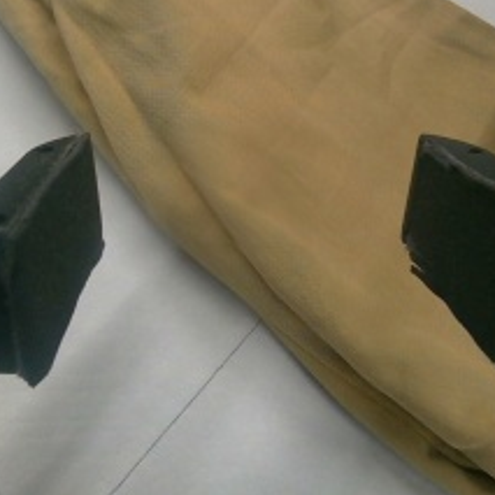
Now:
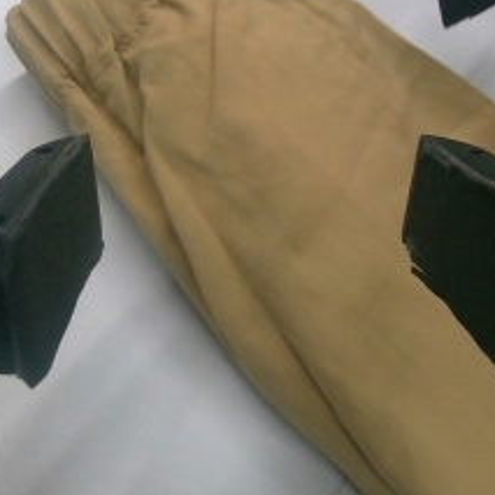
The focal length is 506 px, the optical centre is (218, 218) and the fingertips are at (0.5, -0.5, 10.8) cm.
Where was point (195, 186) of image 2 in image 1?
[102, 41]
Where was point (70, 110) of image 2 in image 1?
out of view
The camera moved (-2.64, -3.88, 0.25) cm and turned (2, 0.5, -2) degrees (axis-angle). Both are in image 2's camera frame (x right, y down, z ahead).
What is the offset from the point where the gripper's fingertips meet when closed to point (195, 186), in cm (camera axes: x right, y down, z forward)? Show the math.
Match in image 1: (102, 41)
Lens distortion: small
With the camera's turn undone = (102, 41) rotated by (-2, -0.5, 2) degrees = (105, 56)
Shift in y = 56 − 186 = -130 px
Pixels from centre = 56 − 218 = -162 px
Depth = (focal length × move down − pixels from centre × move ahead) / shift = (506 × (-3.88) − (-162) × 0.25) / (-130) = (-1963.28 − (-40.5)) / (-130) = -1922.78 / (-130) = 14.8 cm
Right of the camera = (x − centre x) × depth / focal length = (195 − 218) × 14.8 / 506 = -0.7 cm
Down from the camera = (y − centre y) × depth / focal length = (186 − 218) × 14.8 / 506 = -0.9 cm
From the fingertips = (right, down, depth) − fingertips = (-0.7, -0.9, 14.8) − (0.5, -0.5, 10.8) = (-1.2, -0.4, 4.0) cm
Between the fingers? no
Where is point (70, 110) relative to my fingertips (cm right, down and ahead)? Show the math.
Match in image 1: out of view, so can't triangulate
Depth ≈ 16.3 cm
Right of the camera = (x − centre x) × depth / focal length = (70 − 218) × 16.3 / 506 = -4.8 cm
Down from the camera = (y − centre y) × depth / focal length = (110 − 218) × 16.3 / 506 = -3.5 cm
From the fingertips = (right, down, depth) − fingertips = (-4.8, -3.5, 16.3) − (0.5, -0.5, 10.8) = (-5.3, -3.0, 5.5) cm
Between the fingers? no
